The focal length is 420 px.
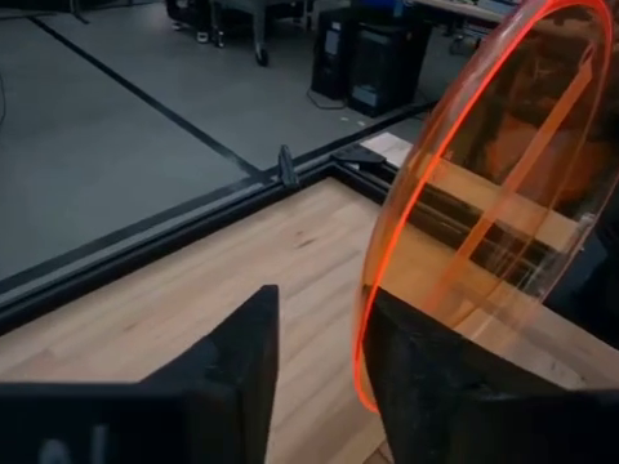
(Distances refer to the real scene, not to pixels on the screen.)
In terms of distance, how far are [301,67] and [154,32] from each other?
1583 mm

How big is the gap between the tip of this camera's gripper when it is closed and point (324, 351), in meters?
0.294

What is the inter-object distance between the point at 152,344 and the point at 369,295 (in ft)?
1.090

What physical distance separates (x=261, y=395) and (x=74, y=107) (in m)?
3.046

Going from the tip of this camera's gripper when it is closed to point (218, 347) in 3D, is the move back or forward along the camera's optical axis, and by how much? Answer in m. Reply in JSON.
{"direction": "back", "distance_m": 0.040}

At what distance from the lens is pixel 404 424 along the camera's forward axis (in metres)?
0.079

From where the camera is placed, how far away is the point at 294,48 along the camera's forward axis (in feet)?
13.006

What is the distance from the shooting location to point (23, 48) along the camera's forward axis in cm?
330.9

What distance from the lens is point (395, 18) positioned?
2.839 metres

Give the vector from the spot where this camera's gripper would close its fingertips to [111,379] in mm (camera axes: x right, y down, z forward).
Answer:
(-173, 105, 234)

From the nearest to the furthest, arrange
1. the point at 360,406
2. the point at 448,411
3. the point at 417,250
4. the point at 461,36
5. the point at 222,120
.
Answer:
the point at 448,411 < the point at 417,250 < the point at 360,406 < the point at 222,120 < the point at 461,36

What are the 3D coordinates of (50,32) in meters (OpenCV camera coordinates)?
(-2.389, -1.842, 3.716)

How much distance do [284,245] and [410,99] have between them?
2.955 m

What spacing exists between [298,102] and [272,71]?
619 millimetres

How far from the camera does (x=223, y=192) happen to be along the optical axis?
2049mm

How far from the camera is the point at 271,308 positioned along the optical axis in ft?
0.296

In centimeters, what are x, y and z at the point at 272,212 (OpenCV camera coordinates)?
(-4.9, -2.6, 54.6)

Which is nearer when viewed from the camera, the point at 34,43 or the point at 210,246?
the point at 210,246

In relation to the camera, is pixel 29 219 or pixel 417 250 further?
pixel 29 219

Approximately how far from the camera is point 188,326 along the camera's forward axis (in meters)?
0.394

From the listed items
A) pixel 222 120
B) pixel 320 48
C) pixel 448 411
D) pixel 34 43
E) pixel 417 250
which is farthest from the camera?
pixel 34 43

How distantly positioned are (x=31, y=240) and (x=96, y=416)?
6.411 feet

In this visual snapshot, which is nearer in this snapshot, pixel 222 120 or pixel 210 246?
pixel 210 246

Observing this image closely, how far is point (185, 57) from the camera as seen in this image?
353.9cm

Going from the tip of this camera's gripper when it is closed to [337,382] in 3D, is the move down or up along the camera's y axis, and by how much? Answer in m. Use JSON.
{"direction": "down", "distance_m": 0.111}

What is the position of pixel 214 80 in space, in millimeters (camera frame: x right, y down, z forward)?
(-735, -1170, 3195)

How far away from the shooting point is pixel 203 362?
0.211 feet
